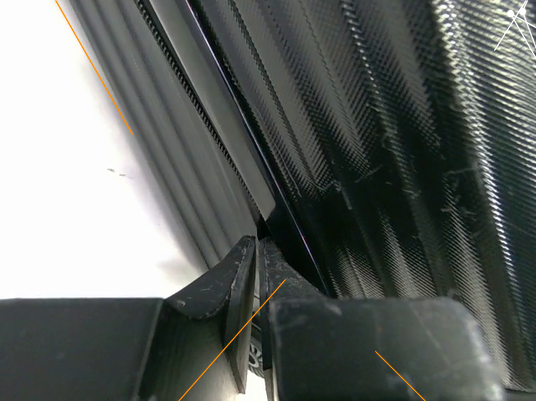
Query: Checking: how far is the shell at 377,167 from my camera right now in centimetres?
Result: Its depth is about 11.2 centimetres.
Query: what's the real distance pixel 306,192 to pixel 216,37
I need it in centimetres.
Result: About 6.7 centimetres, straight-line.
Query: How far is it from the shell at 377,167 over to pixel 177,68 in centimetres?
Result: About 8.8 centimetres apart.
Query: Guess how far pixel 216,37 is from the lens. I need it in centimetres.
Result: Close to 11.7 centimetres.
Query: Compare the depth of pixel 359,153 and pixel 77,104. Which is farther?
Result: Pixel 77,104 is further away.
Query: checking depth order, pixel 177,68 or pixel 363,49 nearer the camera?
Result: The closer one is pixel 363,49.
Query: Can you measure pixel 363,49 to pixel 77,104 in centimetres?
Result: Around 18.8 centimetres, point to point.
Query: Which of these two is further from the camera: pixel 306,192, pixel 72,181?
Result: Pixel 72,181 is deeper.
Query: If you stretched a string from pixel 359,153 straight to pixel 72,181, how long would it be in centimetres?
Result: roughly 17.5 centimetres
